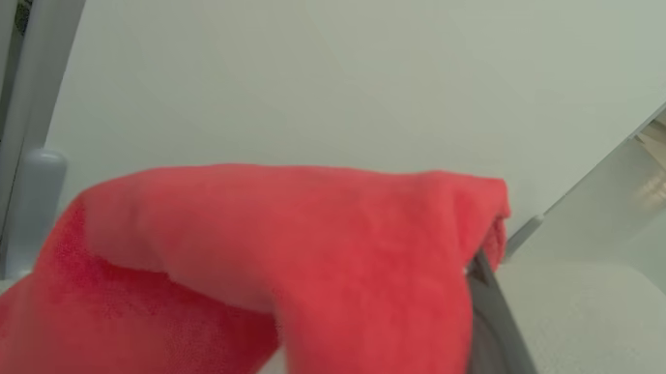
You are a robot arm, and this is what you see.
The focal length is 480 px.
Give me the range from the camera to the surface at (7, 249). [inches] Round it. Return JSON.
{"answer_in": 23}
Can you tell me which is farther away, the surface at (577, 130) or the surface at (390, 96)? Return JSON.
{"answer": "surface at (577, 130)"}
Which of the surface at (637, 28) or the surface at (161, 18) is the shorter distance from the camera? Return JSON.
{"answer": "surface at (161, 18)"}
Kindly provide the distance between the surface at (161, 18) and the surface at (390, 96). [inches] Round it. Return JSON.
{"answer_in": 11}
What distance separates the surface at (2, 167) from the camera, in inches? Round it. Return JSON.
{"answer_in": 21}
Estimate the camera's range to the surface at (84, 121). [inches] Round it. Return JSON.
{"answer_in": 20}
If you stretched a string from the surface at (637, 28) straight to the surface at (7, 249), how long would it be, in inches? Round it. Return JSON.
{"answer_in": 33}
